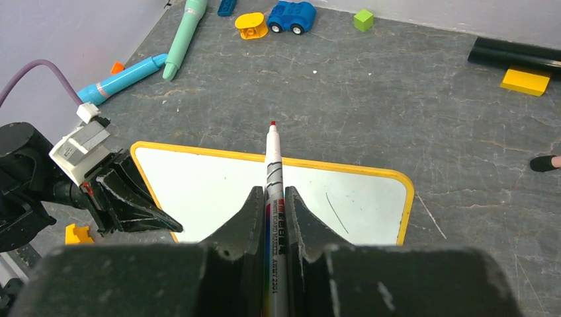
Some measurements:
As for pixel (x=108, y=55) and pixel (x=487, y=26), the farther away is pixel (x=108, y=55).
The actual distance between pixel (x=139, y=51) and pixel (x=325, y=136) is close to 21 inches.
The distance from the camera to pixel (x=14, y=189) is 13 inches.
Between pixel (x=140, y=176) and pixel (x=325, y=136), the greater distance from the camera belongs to pixel (x=325, y=136).
